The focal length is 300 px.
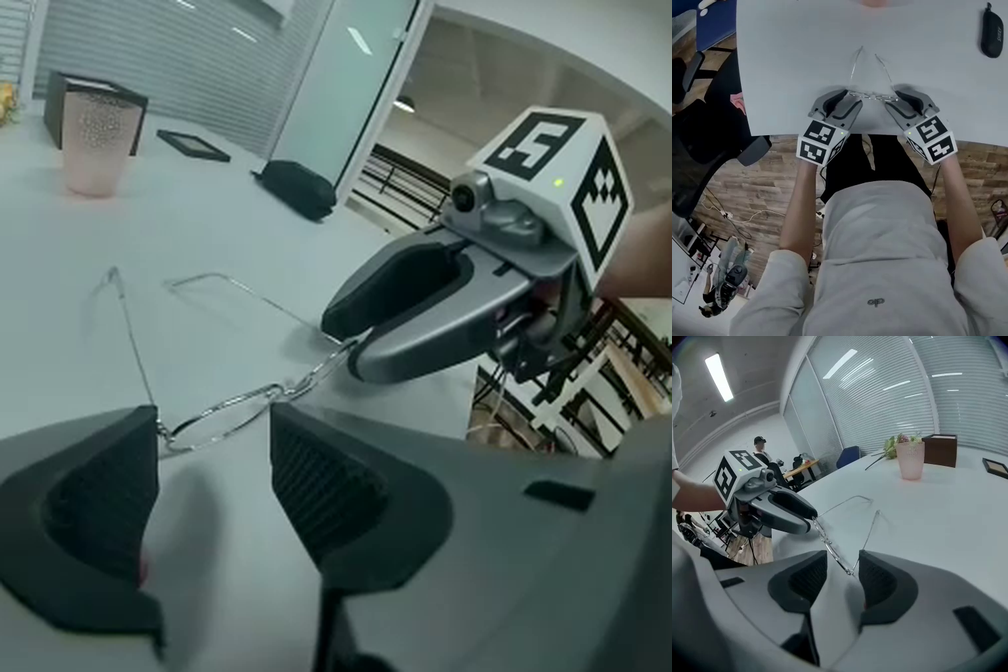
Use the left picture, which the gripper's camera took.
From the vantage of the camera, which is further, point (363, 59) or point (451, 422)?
point (363, 59)

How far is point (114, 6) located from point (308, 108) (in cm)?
103.8

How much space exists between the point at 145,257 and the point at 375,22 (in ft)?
6.480

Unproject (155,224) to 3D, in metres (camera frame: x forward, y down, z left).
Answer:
(0.234, -0.102, 0.166)

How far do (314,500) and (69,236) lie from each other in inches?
9.33

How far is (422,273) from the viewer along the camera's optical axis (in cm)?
21.1

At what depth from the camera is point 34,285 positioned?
0.119m

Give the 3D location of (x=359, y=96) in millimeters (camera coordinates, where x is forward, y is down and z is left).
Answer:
(1551, -1409, -250)

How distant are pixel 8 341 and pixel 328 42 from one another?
160.1 centimetres

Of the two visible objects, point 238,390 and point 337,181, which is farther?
point 337,181

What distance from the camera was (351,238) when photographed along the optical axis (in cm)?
50.2

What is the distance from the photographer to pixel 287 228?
39.3 cm

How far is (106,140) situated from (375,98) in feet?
6.952

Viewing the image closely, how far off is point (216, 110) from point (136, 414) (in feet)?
3.779

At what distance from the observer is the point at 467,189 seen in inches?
7.23

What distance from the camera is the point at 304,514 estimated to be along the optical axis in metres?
0.093

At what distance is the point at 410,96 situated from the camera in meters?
4.177

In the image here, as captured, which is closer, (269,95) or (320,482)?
(320,482)

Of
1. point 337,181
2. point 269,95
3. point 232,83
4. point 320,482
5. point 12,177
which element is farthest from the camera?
point 337,181

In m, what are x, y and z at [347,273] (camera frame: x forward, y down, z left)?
(0.380, -0.076, -0.015)

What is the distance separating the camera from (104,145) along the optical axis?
0.580 feet

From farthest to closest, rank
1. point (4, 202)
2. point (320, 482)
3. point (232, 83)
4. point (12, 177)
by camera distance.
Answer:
point (232, 83), point (12, 177), point (4, 202), point (320, 482)

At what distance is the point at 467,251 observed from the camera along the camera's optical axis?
19.4 centimetres
